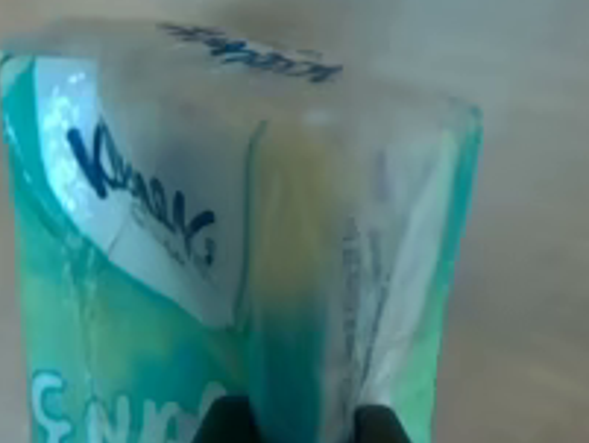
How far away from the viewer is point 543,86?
22.4 cm

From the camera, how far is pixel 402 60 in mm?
222

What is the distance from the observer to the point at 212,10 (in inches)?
8.63

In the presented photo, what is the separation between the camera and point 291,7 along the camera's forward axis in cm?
22.0

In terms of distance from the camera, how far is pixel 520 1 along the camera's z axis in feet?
0.723

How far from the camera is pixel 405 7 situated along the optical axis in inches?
8.68

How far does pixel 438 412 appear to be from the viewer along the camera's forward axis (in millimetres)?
235
